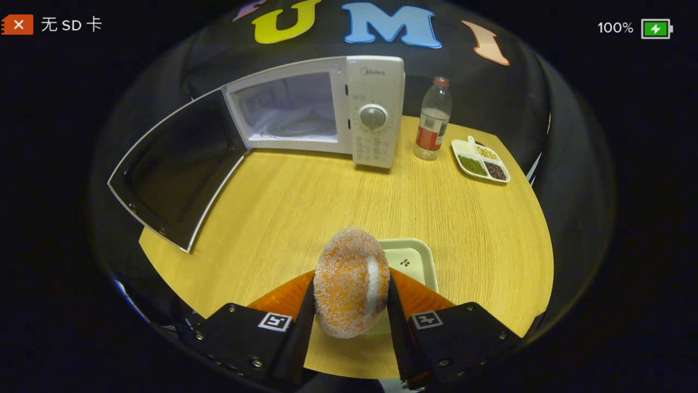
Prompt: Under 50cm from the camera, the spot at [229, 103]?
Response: Yes

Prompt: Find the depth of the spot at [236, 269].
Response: 22.3cm

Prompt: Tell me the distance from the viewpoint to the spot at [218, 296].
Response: 18.7cm

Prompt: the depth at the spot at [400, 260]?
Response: 22.9cm

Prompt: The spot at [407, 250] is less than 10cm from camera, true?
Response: No

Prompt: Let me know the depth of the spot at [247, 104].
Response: 33.4cm

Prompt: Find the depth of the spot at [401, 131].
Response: 45.2cm

